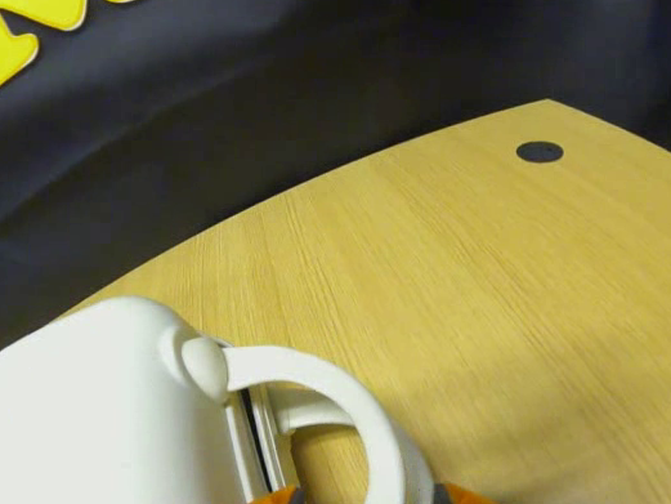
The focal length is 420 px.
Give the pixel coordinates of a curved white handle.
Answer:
(380, 498)

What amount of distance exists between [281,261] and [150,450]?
30.3 centimetres

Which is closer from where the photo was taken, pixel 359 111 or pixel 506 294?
pixel 506 294

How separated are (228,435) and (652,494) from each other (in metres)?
0.24

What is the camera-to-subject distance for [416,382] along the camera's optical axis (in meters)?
0.27

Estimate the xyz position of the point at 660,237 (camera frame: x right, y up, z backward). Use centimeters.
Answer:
(28.5, 3.0, -28.1)

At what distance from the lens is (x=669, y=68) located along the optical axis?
1.454 feet

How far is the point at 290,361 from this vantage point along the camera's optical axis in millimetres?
186

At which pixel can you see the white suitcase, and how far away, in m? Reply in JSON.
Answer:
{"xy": [97, 459], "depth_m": 0.135}

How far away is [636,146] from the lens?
0.39 metres

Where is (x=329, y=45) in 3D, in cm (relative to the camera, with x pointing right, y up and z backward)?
(-1.4, 26.6, -40.7)

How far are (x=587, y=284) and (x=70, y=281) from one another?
0.60m

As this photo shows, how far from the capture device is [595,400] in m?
0.20

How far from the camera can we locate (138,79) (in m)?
0.37

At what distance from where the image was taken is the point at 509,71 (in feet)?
1.56

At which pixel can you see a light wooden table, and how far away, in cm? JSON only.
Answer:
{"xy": [622, 368], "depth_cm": 21.2}

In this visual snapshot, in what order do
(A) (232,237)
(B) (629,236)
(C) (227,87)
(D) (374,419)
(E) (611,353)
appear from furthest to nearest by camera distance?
(A) (232,237) > (C) (227,87) > (B) (629,236) > (E) (611,353) > (D) (374,419)

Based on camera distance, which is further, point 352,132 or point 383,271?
point 352,132

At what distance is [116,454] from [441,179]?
16.72 inches

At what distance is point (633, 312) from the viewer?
0.789ft
